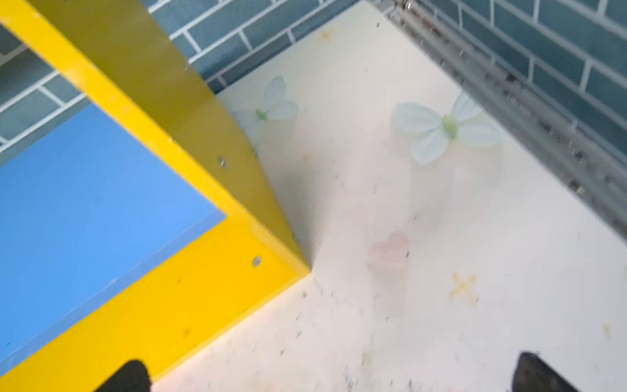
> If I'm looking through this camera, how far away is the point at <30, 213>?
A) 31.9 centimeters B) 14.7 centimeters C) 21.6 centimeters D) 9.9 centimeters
A
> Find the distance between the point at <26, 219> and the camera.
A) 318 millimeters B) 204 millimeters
A
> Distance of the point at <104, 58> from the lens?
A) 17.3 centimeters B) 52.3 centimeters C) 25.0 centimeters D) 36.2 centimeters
A
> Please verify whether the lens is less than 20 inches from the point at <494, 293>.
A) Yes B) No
A
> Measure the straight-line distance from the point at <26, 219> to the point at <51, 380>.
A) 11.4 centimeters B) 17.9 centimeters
B
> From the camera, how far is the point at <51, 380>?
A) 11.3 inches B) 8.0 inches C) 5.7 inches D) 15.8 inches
D
